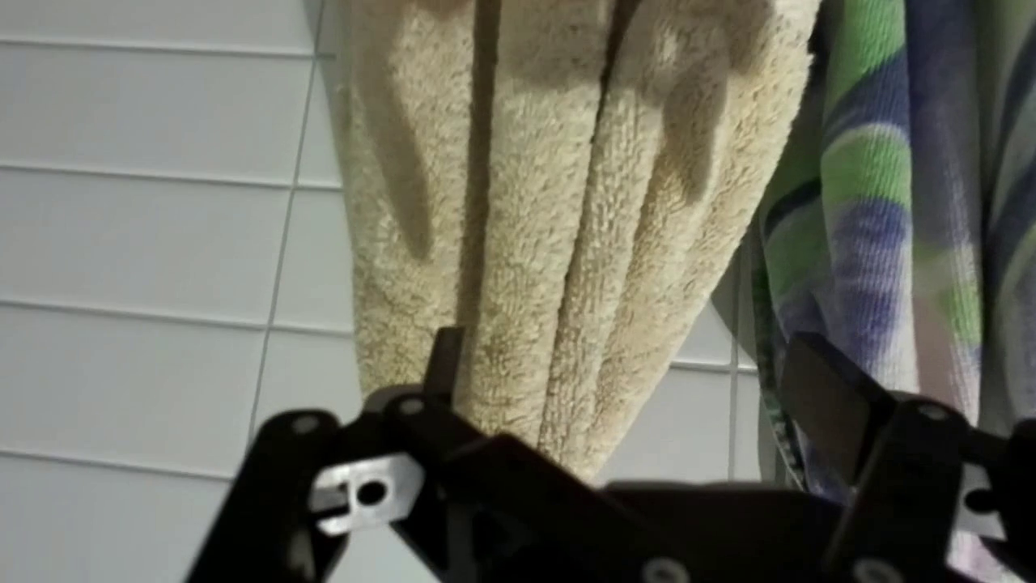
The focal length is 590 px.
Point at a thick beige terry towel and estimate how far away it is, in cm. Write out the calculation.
Position in the image: (605, 209)
Opposite edges: (353, 238), (740, 238)
Size in the image = 740 - 353 = 387 px
Actual size ≈ 13.3 cm
Distance = focal length * actual size / size in the image = 590 * 13.3 / 387 = 20.3 cm
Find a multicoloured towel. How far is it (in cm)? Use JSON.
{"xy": [886, 272], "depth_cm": 18.1}
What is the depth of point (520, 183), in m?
0.172
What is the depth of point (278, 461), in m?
0.097
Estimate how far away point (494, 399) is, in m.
0.177
